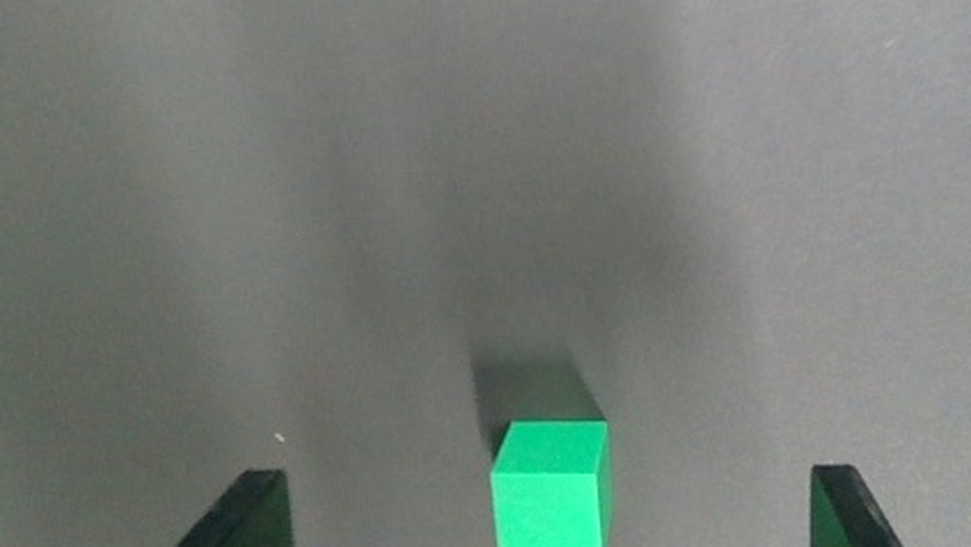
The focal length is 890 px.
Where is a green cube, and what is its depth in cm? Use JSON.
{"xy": [548, 477], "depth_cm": 28.7}
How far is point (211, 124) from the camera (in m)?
0.302
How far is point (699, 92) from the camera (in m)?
0.284
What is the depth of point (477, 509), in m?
0.330
